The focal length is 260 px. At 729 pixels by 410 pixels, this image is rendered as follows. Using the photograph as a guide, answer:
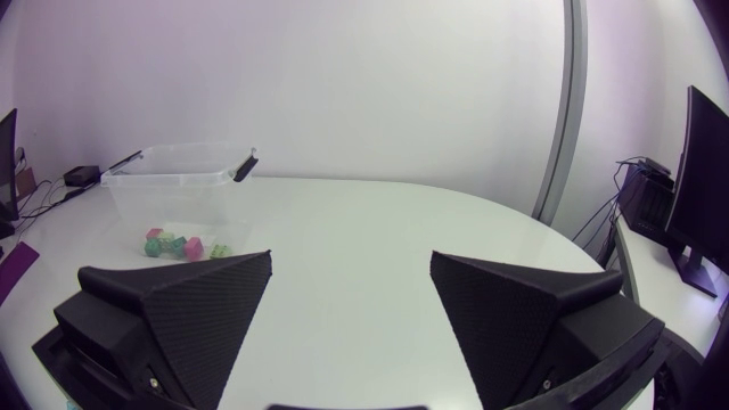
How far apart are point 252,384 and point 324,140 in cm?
64.0

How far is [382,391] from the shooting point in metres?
0.225

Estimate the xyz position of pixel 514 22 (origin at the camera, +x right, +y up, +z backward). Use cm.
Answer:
(49.7, 52.7, -56.0)

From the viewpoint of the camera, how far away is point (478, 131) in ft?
2.371

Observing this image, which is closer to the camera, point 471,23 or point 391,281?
point 391,281

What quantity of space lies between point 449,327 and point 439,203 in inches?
15.65

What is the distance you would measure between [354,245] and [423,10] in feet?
2.092

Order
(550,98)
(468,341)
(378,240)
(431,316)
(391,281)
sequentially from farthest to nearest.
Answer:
(550,98) → (378,240) → (391,281) → (431,316) → (468,341)

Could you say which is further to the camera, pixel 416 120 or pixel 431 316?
pixel 416 120

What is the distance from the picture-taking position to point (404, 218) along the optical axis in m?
0.582

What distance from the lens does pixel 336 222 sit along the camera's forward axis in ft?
1.812

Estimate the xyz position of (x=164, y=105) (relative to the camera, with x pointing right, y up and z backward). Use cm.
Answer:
(-64.4, 29.4, -67.2)

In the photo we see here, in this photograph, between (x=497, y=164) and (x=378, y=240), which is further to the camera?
(x=497, y=164)

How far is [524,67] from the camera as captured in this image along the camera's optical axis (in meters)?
0.624

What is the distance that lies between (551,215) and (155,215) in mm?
901

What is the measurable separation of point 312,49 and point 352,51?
10.9 cm

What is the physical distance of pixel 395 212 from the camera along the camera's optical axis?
608 millimetres

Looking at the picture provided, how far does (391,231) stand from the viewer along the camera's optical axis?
0.531 meters

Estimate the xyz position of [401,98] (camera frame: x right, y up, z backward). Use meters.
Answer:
(0.133, 0.262, -0.687)

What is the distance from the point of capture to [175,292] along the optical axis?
4.6cm

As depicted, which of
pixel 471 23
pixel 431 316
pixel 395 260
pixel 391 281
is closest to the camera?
pixel 431 316

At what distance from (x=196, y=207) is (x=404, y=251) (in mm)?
367

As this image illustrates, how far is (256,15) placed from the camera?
570mm
